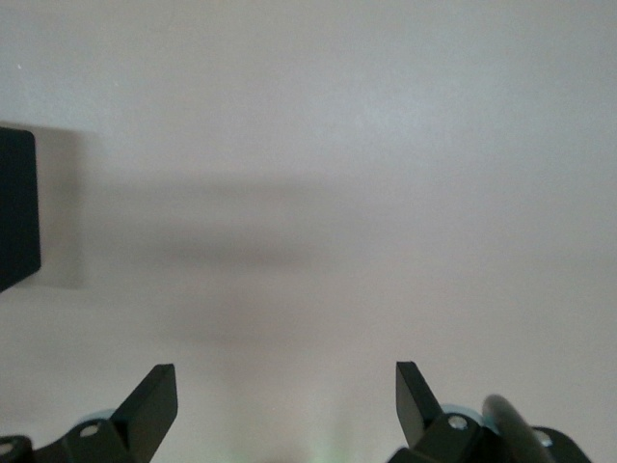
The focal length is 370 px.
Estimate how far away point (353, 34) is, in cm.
50.6
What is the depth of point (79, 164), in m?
0.562
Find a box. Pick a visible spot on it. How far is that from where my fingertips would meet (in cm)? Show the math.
Where the fingertips would meet: at (286, 368), depth ≈ 16.4 cm
Box: at (16, 206), depth ≈ 53.0 cm
Forward = object depth - fingertip depth = 53.0 - 16.4 = 36.6 cm
Right of the fingertips ≈ -41.1 cm
Down from the fingertips ≈ -9.7 cm
Distance = sqrt(forward^2 + right^2 + down^2) = sqrt(36.6^2 + (-41.1)^2 + (-9.7)^2) = 55.9 cm
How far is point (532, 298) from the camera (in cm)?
57.5
